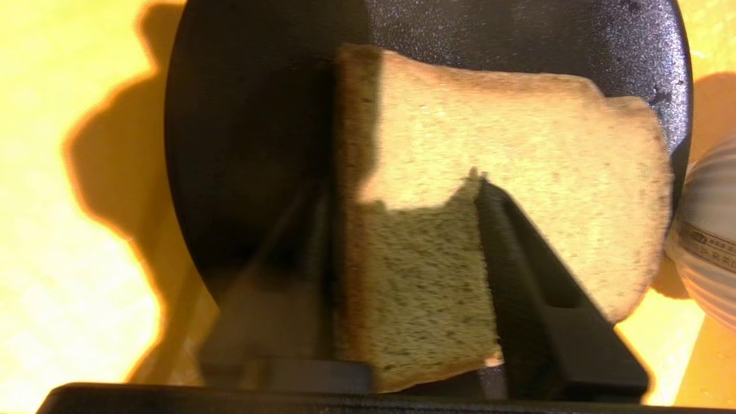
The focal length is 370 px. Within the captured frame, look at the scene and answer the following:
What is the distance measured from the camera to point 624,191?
13.5 centimetres

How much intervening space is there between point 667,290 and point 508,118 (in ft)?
0.51

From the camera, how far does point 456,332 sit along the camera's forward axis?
0.390 ft

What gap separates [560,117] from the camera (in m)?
0.13

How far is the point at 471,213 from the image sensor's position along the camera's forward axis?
121 mm

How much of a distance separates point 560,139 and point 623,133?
0.03 meters

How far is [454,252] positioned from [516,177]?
0.03 m

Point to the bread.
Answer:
(517, 190)

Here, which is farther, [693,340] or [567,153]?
[693,340]

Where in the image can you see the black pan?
(242, 114)

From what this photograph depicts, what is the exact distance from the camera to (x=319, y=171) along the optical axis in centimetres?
12.8

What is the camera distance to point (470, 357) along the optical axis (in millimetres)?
121

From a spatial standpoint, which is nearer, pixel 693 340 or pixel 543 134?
pixel 543 134

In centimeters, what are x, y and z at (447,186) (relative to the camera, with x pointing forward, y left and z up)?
(11.8, -2.4, 0.7)

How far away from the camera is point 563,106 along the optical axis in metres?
0.13

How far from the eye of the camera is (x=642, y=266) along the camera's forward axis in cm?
13.9

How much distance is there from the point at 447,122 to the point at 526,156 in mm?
31

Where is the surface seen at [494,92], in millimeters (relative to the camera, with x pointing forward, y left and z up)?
(124, -41, 39)
